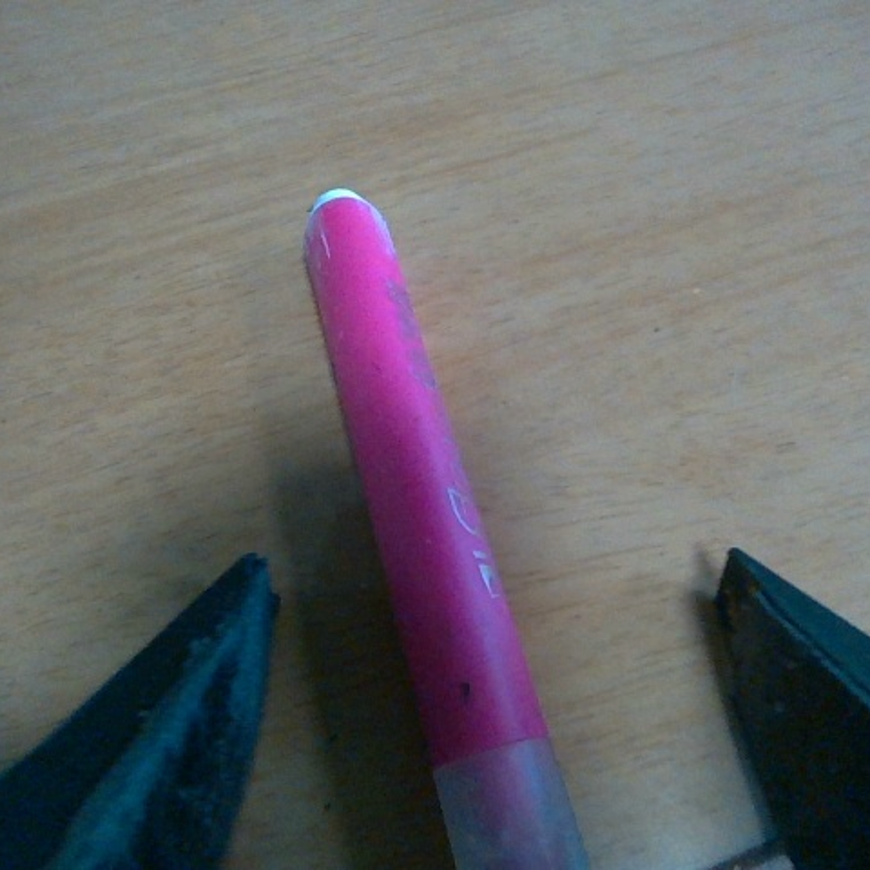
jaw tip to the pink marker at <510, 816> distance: 31 mm
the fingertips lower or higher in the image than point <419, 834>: higher
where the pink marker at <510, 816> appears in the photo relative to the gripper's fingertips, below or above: below
